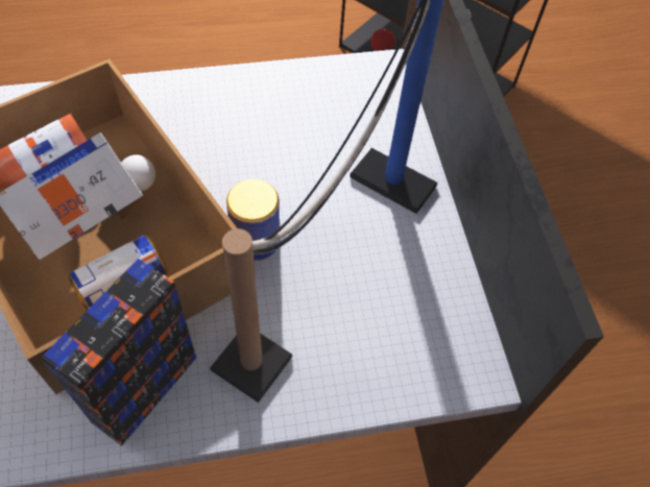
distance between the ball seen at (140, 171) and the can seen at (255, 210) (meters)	0.190
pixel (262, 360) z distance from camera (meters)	0.935
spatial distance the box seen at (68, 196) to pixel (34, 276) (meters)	0.153
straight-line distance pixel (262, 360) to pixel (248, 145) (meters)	0.389
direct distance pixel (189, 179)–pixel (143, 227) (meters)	0.123
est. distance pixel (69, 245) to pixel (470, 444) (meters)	0.733
